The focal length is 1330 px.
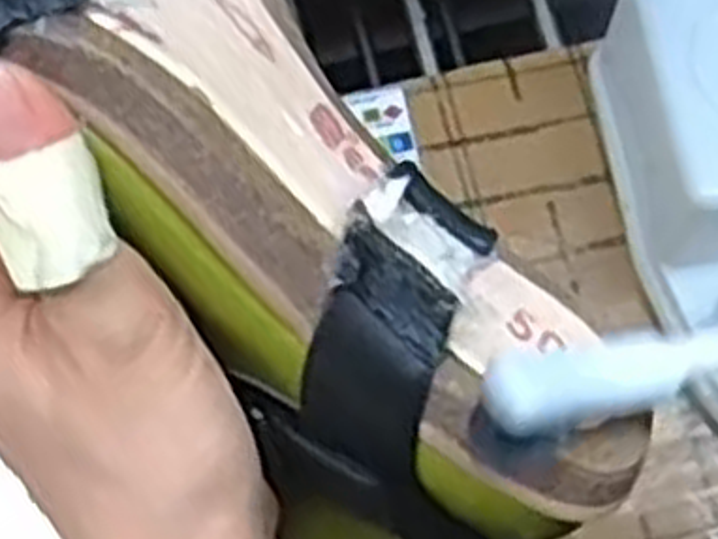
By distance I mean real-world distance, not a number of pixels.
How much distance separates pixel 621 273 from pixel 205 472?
0.360 metres

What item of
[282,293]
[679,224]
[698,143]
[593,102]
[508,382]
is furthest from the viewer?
[593,102]

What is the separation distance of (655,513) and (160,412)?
1.155ft

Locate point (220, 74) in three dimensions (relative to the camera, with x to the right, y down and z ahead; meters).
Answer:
(-0.027, -0.038, 0.254)

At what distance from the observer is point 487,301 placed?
279mm

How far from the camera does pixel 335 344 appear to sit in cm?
26.4

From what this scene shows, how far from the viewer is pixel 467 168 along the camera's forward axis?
604mm

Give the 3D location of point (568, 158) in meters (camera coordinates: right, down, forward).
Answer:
(0.096, -0.051, 0.605)

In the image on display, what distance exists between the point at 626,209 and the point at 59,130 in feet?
1.284

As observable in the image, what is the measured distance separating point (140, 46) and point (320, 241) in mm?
51

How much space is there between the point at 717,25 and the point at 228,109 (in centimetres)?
30.9

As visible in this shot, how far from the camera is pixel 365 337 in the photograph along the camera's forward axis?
0.856 feet

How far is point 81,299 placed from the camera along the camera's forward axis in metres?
0.245

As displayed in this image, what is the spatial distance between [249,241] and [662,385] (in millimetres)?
81

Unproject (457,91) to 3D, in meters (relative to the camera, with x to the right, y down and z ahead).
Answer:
(0.046, -0.084, 0.618)

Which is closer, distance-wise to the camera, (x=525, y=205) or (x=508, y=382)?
(x=508, y=382)

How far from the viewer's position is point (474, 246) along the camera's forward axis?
0.288 metres

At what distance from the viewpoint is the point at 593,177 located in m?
0.600

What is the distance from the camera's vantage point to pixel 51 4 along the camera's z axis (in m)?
0.236

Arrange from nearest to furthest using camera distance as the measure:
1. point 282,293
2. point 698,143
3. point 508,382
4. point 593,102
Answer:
point 508,382, point 282,293, point 698,143, point 593,102

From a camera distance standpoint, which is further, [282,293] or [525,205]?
[525,205]

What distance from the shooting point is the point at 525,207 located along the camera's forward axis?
1.958 feet

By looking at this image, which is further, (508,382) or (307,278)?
(307,278)
